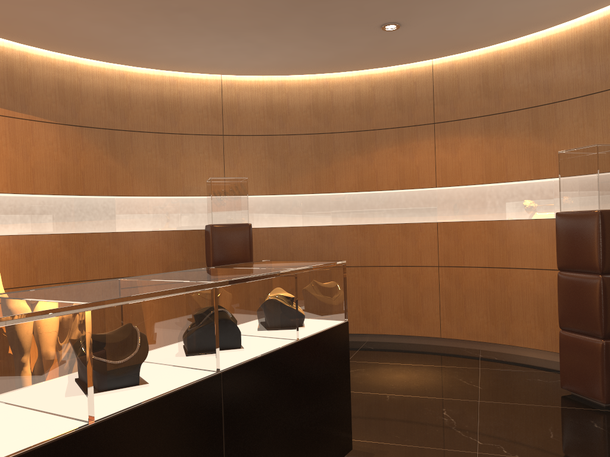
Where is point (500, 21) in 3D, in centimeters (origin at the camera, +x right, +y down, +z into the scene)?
(184, -194, 495)

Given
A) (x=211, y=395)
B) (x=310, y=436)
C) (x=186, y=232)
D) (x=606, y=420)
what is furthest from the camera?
(x=186, y=232)

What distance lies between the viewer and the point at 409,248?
6295 millimetres

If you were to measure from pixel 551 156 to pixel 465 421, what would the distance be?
288 centimetres

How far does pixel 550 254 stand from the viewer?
5.31 metres

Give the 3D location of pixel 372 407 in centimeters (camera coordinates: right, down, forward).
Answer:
(53, 141, 417)

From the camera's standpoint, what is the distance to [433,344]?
20.5 ft

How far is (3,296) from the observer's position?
1.88m

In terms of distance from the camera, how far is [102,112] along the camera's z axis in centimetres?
584

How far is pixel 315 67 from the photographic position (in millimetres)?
6201

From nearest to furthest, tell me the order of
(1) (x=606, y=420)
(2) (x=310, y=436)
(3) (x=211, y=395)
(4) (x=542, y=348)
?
(3) (x=211, y=395), (2) (x=310, y=436), (1) (x=606, y=420), (4) (x=542, y=348)

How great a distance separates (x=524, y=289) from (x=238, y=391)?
4.16 metres

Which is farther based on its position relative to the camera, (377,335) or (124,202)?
(377,335)

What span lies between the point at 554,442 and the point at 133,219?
15.3 feet

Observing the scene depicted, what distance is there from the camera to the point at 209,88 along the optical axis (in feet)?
21.1

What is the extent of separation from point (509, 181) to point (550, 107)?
2.76 feet

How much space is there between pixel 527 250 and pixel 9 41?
5.60 metres

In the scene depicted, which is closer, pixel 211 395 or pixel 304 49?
pixel 211 395

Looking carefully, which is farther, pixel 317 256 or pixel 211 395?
pixel 317 256

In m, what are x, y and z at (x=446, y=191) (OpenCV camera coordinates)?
(1.63, -0.42, 6.08)

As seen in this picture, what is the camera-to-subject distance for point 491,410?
401 cm

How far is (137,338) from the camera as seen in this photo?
1.80m

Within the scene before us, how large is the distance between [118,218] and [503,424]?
4.40 metres
